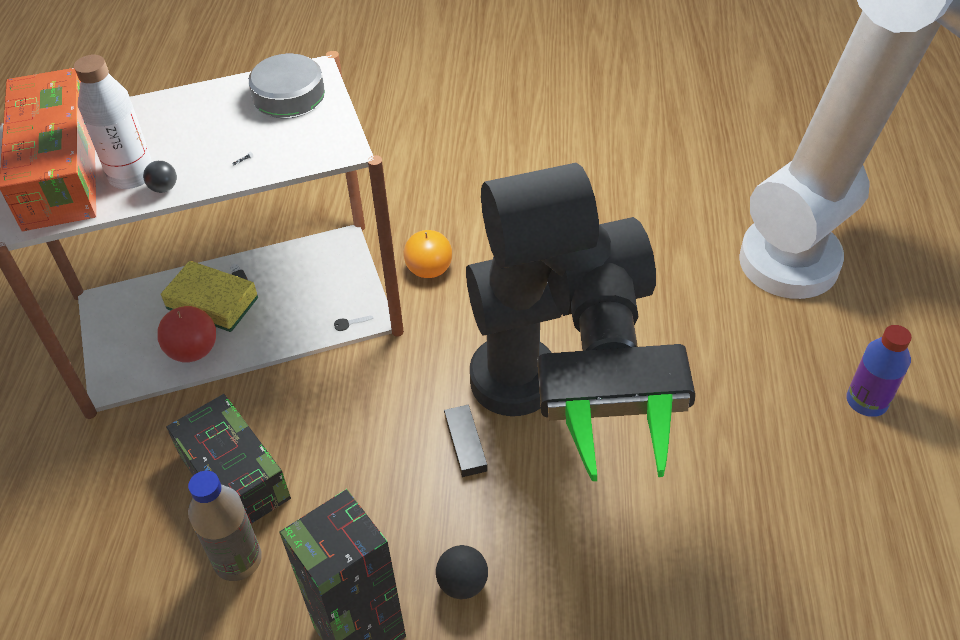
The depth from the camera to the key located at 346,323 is 1.33 m.
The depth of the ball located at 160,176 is 1.05 m.
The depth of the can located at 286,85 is 1.14 m.
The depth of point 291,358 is 1.30 m.
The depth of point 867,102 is 1.11 m.
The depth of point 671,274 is 1.39 m.
